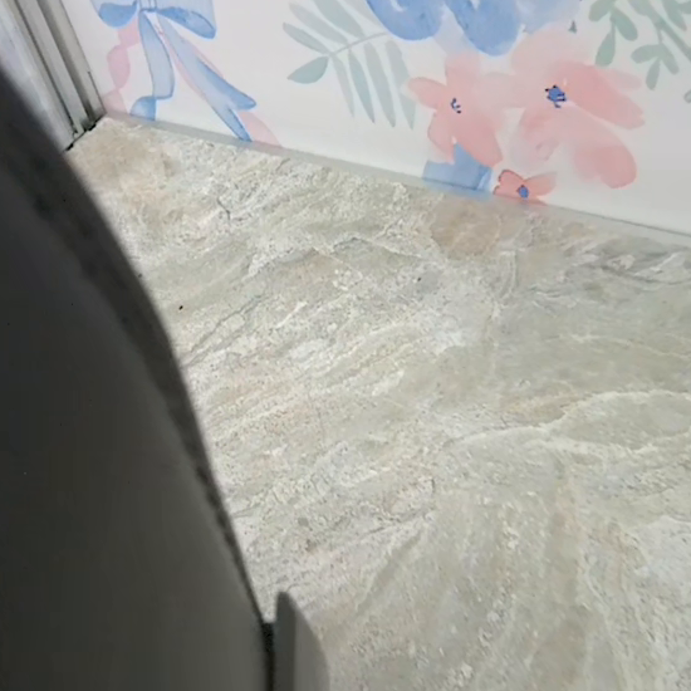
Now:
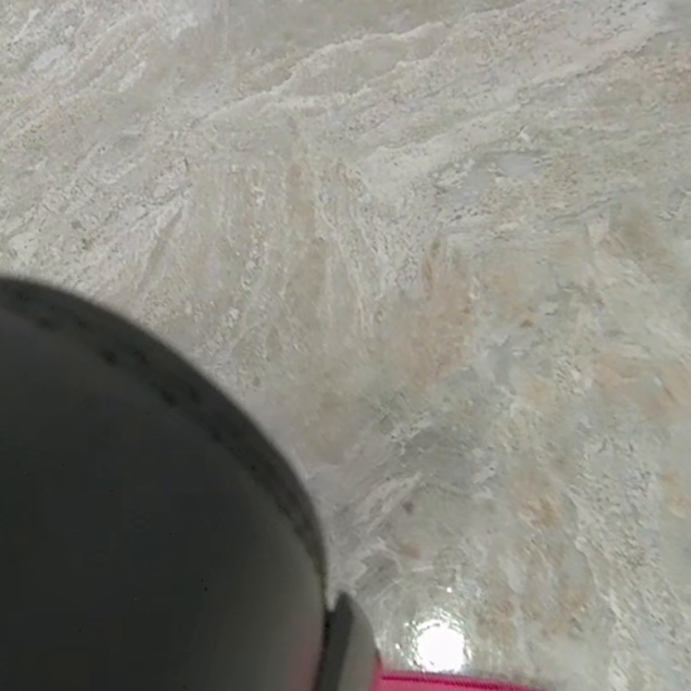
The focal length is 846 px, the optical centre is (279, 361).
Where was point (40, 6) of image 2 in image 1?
[310, 301]
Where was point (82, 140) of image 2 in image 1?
[326, 436]
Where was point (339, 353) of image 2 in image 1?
out of view
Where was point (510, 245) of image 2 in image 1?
out of view
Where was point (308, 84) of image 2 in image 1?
[582, 428]
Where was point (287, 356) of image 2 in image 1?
out of view
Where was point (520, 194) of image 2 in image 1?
out of view
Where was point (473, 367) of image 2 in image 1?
out of view
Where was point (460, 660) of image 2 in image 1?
out of view
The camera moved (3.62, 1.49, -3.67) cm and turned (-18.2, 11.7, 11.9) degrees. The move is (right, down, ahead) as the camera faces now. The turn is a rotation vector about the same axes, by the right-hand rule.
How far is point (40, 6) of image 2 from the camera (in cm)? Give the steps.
Match in image 1: (310, 301)
Lens distortion: small, but non-square pixels can throw off triangulation
Depth ≈ 50.9 cm
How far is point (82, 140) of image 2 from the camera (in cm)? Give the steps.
Match in image 1: (326, 436)
Lens distortion: small, but non-square pixels can throw off triangulation
Depth ≈ 46.7 cm
